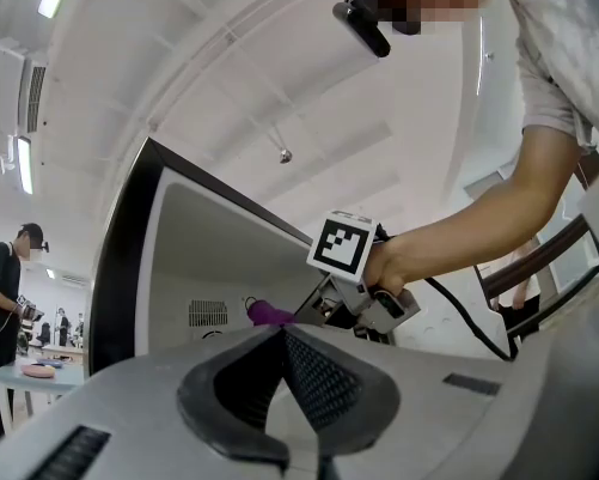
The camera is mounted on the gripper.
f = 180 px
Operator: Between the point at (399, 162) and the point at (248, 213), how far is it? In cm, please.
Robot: Around 428.4 centimeters, point to point.
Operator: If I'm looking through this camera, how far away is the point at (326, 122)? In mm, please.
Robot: The depth is 2629 millimeters.
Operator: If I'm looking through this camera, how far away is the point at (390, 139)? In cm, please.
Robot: 306.9 centimeters or so.
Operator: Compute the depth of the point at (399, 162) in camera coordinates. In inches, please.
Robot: It's about 136.7 inches away.
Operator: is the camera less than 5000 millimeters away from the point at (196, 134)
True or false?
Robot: True
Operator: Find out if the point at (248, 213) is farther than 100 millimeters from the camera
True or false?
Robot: True
